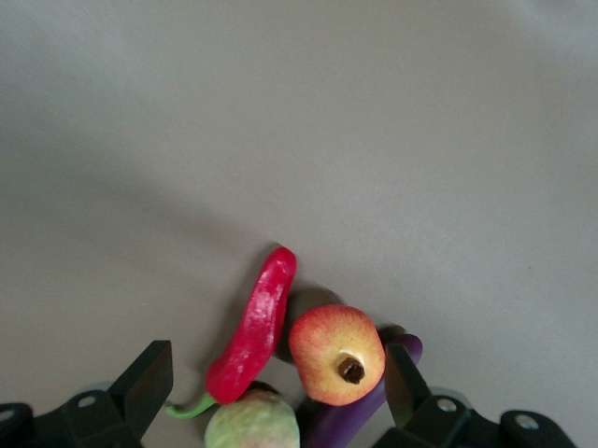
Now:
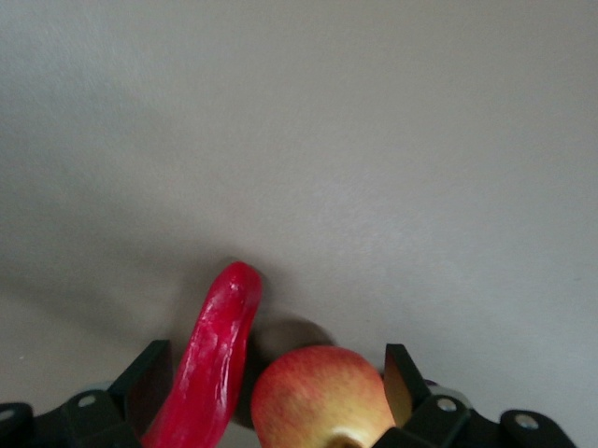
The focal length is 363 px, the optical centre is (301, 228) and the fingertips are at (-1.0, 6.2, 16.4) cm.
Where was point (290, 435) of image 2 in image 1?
[314, 352]
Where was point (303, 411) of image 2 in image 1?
[322, 338]
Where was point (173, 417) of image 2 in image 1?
[239, 343]
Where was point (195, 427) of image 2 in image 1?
[254, 349]
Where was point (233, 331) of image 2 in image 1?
[278, 291]
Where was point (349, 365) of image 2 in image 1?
[353, 314]
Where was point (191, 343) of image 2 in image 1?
[251, 298]
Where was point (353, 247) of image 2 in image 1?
[360, 239]
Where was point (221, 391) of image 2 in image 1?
[270, 329]
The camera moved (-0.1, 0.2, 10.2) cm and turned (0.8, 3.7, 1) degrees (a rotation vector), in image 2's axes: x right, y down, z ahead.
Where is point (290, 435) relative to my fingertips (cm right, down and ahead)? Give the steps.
In image 1: (314, 352)
Lens distortion: small
With the camera's turn undone = (314, 352) rotated by (-0.8, -3.7, -1) degrees = (293, 358)
Parallax in y = 358 - 435 = -77 px
Pixels from centre = 358 - 228 = 130 px
Depth = (focal length · move down - pixels from centre · move ahead) / parallax = (363 · 0.2 - 130 · 10.2) / (-77) = (72.6 - 1326) / (-77) = -1253.4 / (-77) = 16.3 cm
Right of the camera = (x - centre x) · depth / focal length = (290 - 301) · 16.3 / 363 = -0.5 cm
Down from the camera = (y - centre y) · depth / focal length = (435 - 228) · 16.3 / 363 = 9.3 cm
Offset = (right, down, depth) - fingertips = (-0.5, 9.3, 16.3) - (-1.0, 6.2, 16.4) = (0.5, 3.1, -0.1) cm
Between the fingers? no
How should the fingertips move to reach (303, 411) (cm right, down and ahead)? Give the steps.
In image 1: (322, 338)
Lens distortion: small
With the camera's turn undone = (322, 338) rotated by (-0.8, -3.7, -1) degrees = (301, 343)
Parallax in y = 343 - 411 = -68 px
Pixels from centre = 343 - 228 = 115 px
Depth = (focal length · move down - pixels from centre · move ahead) / parallax = (363 · 0.2 - 115 · 10.2) / (-68) = (72.6 - 1173) / (-68) = -1100.4 / (-68) = 16.2 cm
Right of the camera = (x - centre x) · depth / focal length = (303 - 301) · 16.2 / 363 = 0.1 cm
Down from the camera = (y - centre y) · depth / focal length = (411 - 228) · 16.2 / 363 = 8.2 cm
Offset = (right, down, depth) - fingertips = (0.1, 8.2, 16.2) - (-1.0, 6.2, 16.4) = (1.1, 2.0, -0.2) cm
Between the fingers? no
